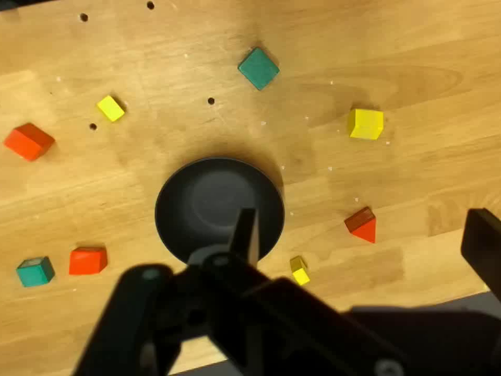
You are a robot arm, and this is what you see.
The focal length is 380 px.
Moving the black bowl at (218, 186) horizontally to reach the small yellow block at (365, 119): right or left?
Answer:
Right
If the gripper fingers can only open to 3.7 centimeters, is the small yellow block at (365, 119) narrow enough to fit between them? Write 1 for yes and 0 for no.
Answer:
0
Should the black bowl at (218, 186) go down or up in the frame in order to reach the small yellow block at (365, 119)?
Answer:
Up
